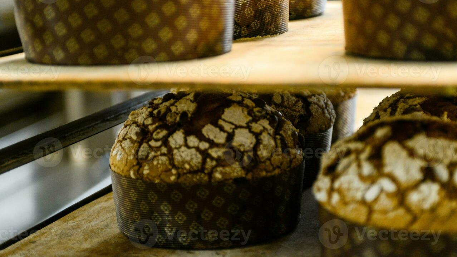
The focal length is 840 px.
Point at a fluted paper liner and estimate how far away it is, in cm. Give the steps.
Pixel: (125, 24)
Edges: (18, 28), (232, 19)
Span in the image = √((232 − 18)² + (28 − 19)²) = 214 px
Real span ≈ 20.0 cm
Distance from the camera = focal length × real span ÷ span in the image = 840 × 20.0 ÷ 214 = 78.5 cm
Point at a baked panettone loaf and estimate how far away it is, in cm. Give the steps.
Pixel: (204, 140)
Edges: (114, 143), (297, 137)
Span in the image = √((297 − 114)² + (143 − 137)²) = 183 px
Real span ≈ 19.5 cm
Distance from the camera = focal length × real span ÷ span in the image = 840 × 19.5 ÷ 183 = 89.5 cm
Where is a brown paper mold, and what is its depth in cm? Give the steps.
Pixel: (206, 172)
Edges: (111, 175), (303, 168)
Span in the image = √((303 − 111)² + (175 − 168)²) = 192 px
Real span ≈ 20.5 cm
Distance from the camera = focal length × real span ÷ span in the image = 840 × 20.5 ÷ 192 = 89.7 cm
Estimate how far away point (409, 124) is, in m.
0.788
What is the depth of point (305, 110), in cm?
107.6
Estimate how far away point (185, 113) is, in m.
0.902
